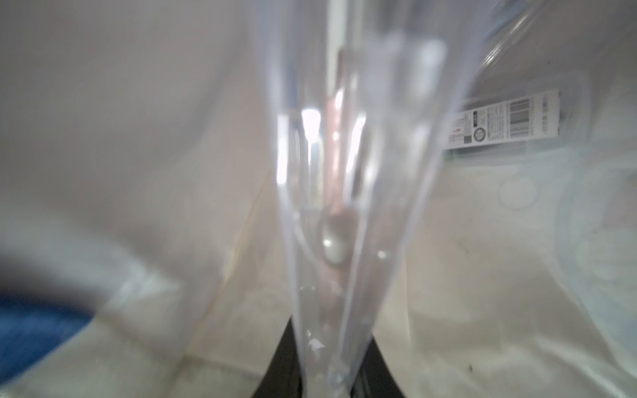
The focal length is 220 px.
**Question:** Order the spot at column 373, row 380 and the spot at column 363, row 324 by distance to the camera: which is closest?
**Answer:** The spot at column 373, row 380 is the nearer one.

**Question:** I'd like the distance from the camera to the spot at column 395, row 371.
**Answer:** Around 185 mm.

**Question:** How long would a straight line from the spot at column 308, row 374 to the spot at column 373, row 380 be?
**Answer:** Around 21 mm.

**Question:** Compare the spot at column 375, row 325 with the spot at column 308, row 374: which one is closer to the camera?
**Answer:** The spot at column 308, row 374 is nearer the lens.

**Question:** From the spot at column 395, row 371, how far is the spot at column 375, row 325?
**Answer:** My estimate is 50 mm.

